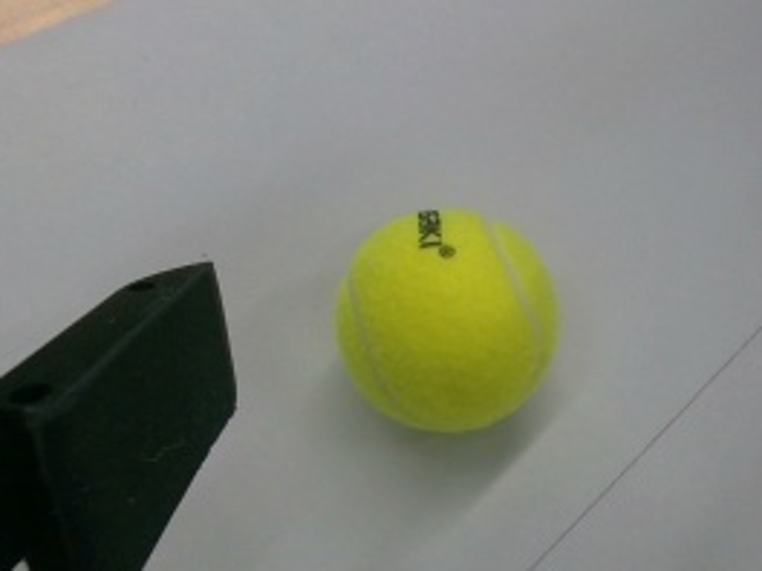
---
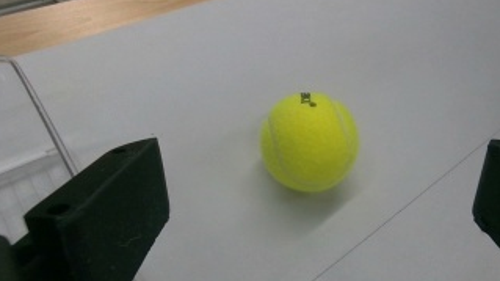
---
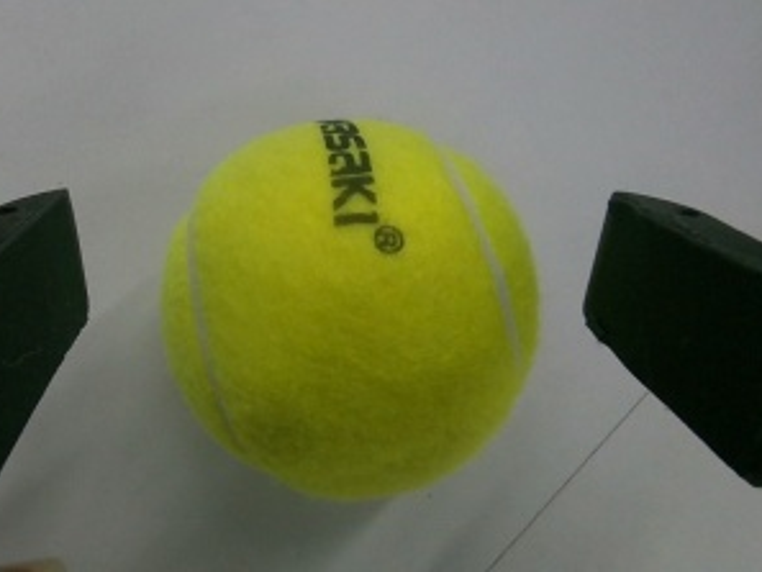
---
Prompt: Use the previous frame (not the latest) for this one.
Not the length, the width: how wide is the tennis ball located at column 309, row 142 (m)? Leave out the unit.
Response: 0.062

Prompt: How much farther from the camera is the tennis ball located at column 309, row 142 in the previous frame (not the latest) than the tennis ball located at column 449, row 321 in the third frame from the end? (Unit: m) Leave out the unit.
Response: 0.042

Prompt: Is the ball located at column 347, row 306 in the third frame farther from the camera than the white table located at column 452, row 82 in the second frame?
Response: no

